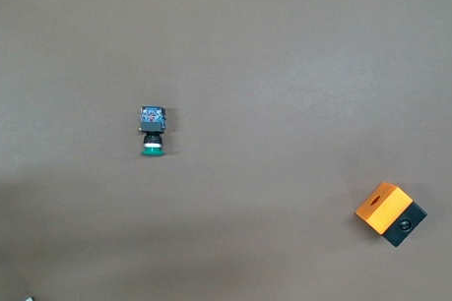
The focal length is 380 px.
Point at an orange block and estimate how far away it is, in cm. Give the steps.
Location: (387, 202)
Edge pixels: (368, 223), (400, 188)
Apparent size = √((400 − 368)² + (223 − 188)²) = 47 px
Physical size ≈ 7.2 cm
Depth = focal length × physical size / apparent size = 380 × 7.2 / 47 = 58.2 cm
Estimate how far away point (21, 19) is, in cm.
62.7
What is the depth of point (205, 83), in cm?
63.8
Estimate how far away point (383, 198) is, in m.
0.595
